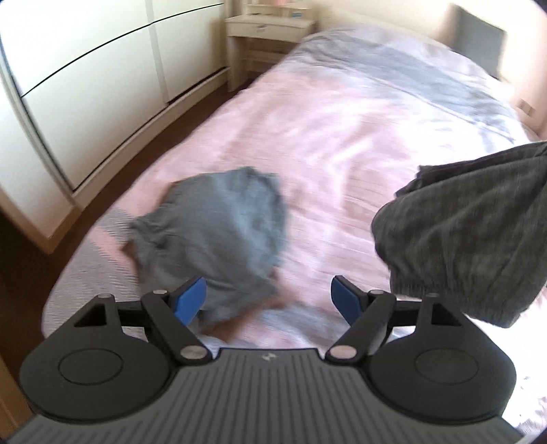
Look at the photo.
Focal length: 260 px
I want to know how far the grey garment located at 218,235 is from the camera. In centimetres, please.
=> 39.6
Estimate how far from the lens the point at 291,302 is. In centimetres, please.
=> 39.9
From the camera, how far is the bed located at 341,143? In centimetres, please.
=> 66.3
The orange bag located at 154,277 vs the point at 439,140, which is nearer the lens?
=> Orange bag not found.
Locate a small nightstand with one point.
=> 270,30
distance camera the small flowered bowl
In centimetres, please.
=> No small flowered bowl in view.
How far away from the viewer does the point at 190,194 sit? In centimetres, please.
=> 43.3
